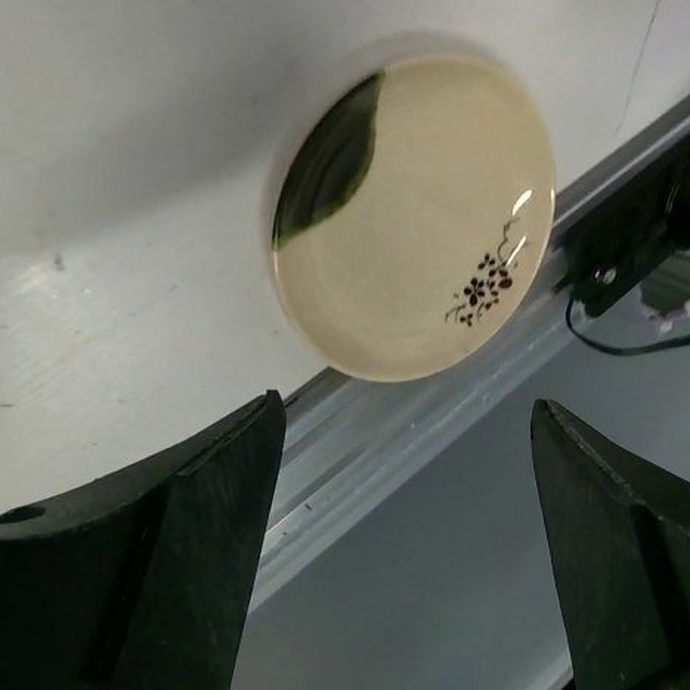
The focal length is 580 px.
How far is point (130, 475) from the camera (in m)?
0.093
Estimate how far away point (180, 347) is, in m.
0.240
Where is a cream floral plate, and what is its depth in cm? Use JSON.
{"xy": [412, 217], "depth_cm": 27.7}
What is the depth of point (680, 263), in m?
0.426
